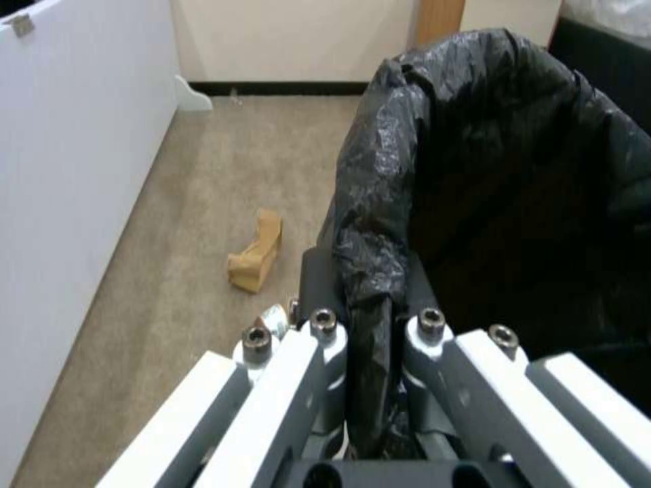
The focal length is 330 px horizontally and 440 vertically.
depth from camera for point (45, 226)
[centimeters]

56.7 centimetres

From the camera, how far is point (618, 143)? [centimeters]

16.5 centimetres

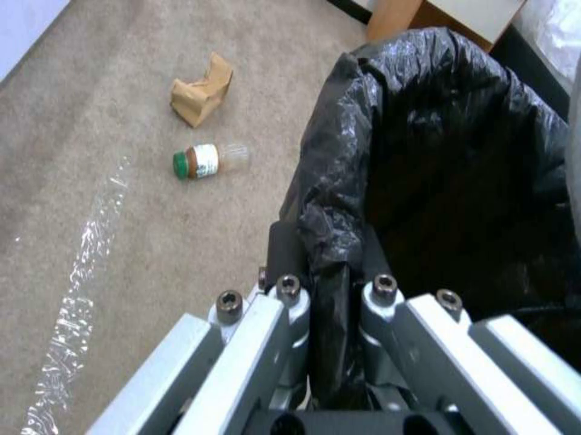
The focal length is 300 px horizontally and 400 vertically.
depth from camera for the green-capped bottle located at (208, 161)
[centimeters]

63.9 centimetres

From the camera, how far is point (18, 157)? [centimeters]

52.2 centimetres

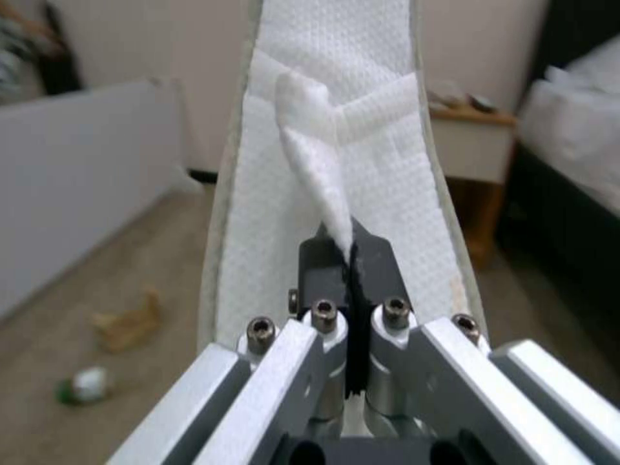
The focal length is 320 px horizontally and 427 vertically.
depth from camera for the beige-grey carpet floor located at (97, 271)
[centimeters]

107.0 centimetres

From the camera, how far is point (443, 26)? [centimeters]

124.7 centimetres

